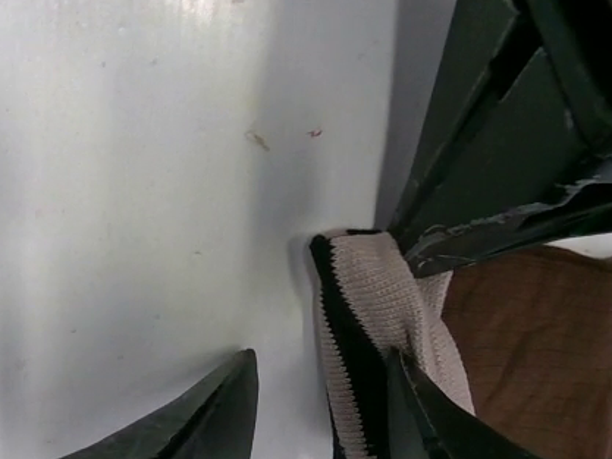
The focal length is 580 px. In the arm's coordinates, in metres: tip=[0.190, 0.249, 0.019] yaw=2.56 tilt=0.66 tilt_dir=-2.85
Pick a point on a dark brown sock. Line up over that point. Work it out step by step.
Dark brown sock: pixel (581, 346)
Going straight down, the gripper lands at: (320, 364)
Gap right in the image ~ 0.101 m
Gap up in the image ~ -0.020 m, ignoring height (the point only appears above the landing spot because of the viewpoint)
Image right, in the arm's axes = (cos(yaw), sin(yaw)) = (cos(2.56), sin(2.56)) = (-0.836, 0.549)
Image up, in the arm's axes = (-sin(yaw), cos(yaw)) = (-0.549, -0.836)
Move = gap right * image right + gap up * image up = 0.101 * (-0.836, 0.549) + (-0.020) * (-0.549, -0.836) = (-0.073, 0.072) m
New position = tip + move = (0.190, 0.249) + (-0.073, 0.072) = (0.117, 0.321) m
Length of the move = sqrt((-0.073)**2 + 0.072**2) = 0.103 m
Already lined up (within 0.02 m)? 0.103 >= 0.02, so no
